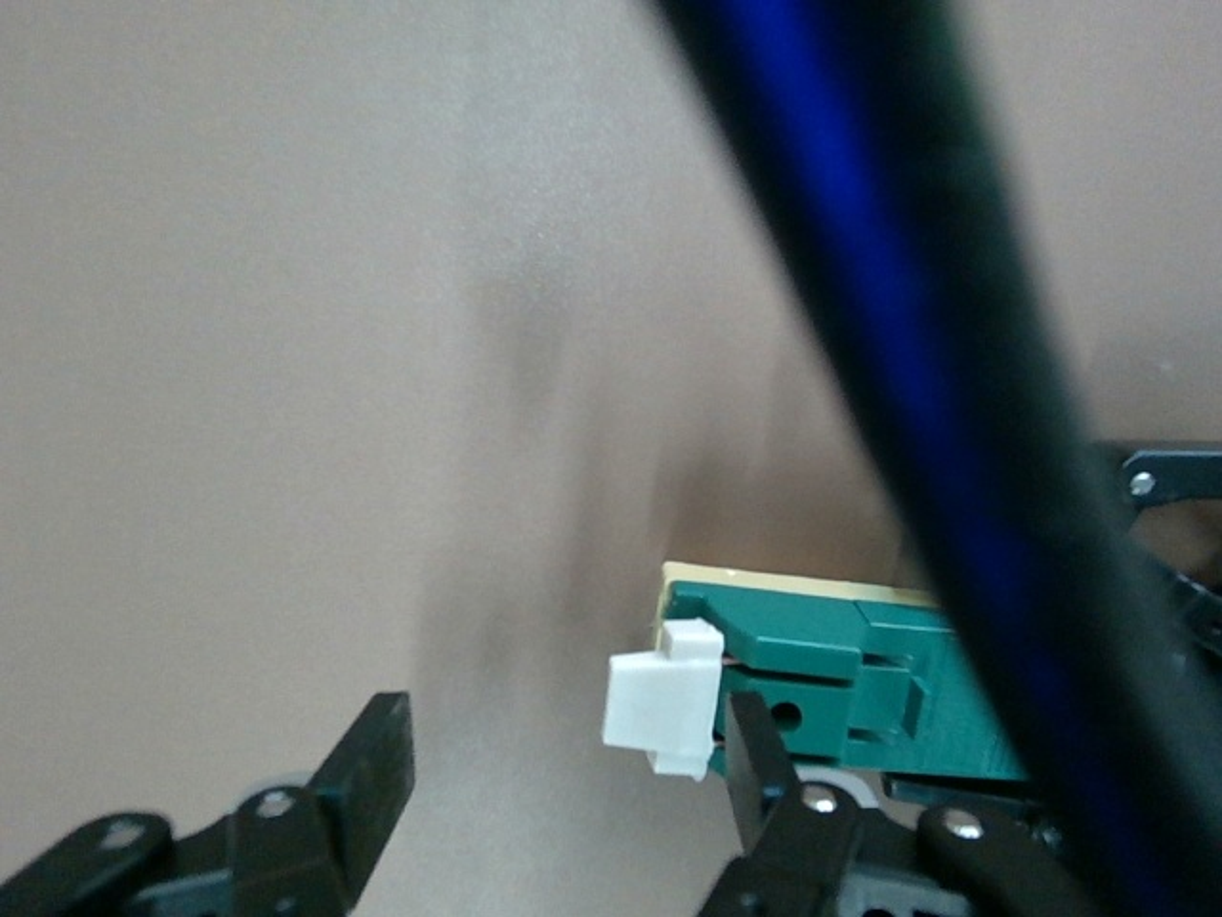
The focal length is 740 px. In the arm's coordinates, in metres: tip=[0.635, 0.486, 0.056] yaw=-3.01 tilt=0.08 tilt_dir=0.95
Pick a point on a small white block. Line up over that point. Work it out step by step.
Small white block: at (659, 715)
Where the gripper would land: (588, 624)
Offset right in the image ≈ 0.021 m
Offset up in the image ≈ -0.004 m
Image right, in the arm's axes = (cos(yaw), sin(yaw)) = (cos(-3.01), sin(-3.01)) = (-0.991, -0.131)
Image up, in the arm's axes = (-sin(yaw), cos(yaw)) = (0.131, -0.991)
Move = offset right × image right + offset up × image up = 0.021 × (-0.991, -0.131) + (-0.004) × (0.131, -0.991) = (-0.021, 0.001) m
New position = tip + move = (0.635, 0.486) + (-0.021, 0.001) = (0.614, 0.487) m
Distance to move = √((-0.021)² + 0.001²) = 0.021 m
Lined up before moving (within 0.02 m)? 0.021 ≥ 0.02, so no
